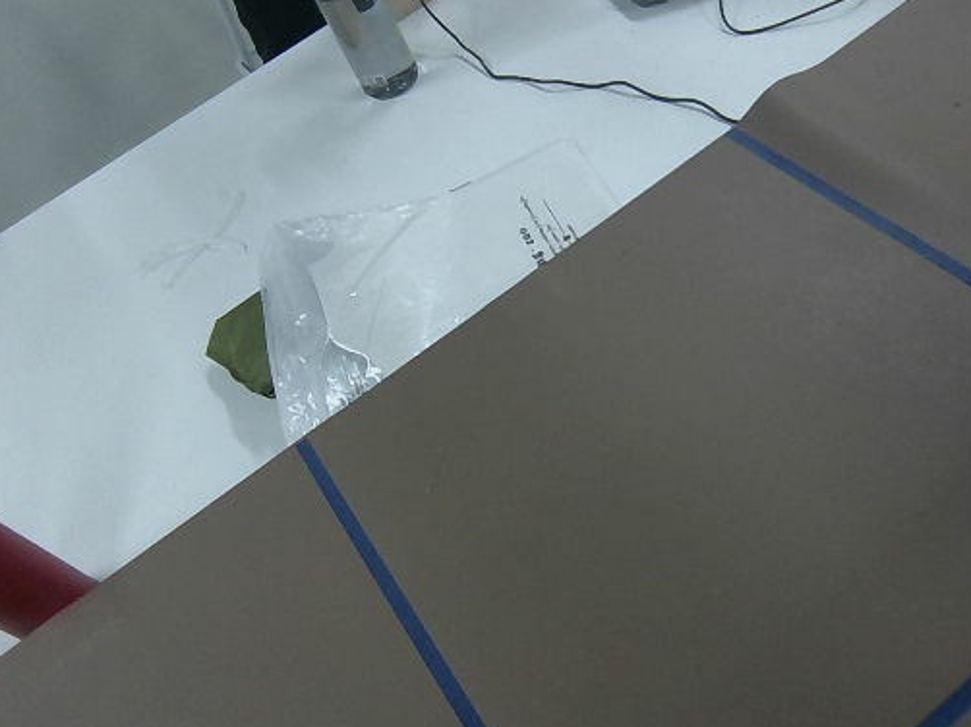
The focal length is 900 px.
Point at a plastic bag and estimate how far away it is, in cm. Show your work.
Location: (366, 289)
Edges: (269, 346), (553, 144)
Apparent span = sqrt((553 - 269)^2 + (346 - 144)^2) = 349 px
Actual span ≈ 34.8 cm
Distance = focal length * actual span / apparent span = 900 * 34.8 / 349 = 89.7 cm
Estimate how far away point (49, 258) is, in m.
1.030
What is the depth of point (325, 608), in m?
0.552
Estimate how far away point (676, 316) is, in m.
0.612
